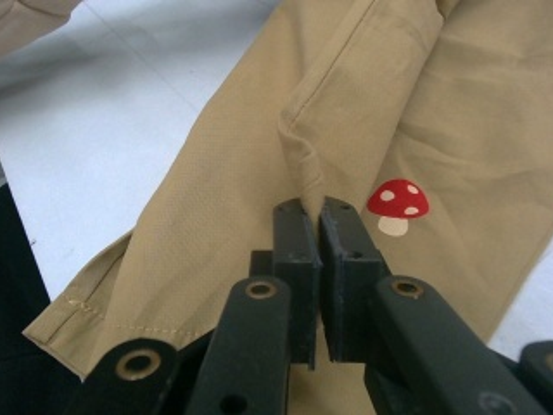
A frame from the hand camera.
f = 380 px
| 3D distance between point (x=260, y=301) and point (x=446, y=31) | 20 centimeters |
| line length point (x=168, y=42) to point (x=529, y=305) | 26 centimeters |
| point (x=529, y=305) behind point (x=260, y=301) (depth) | 6 centimeters |
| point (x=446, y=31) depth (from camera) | 20 centimeters |
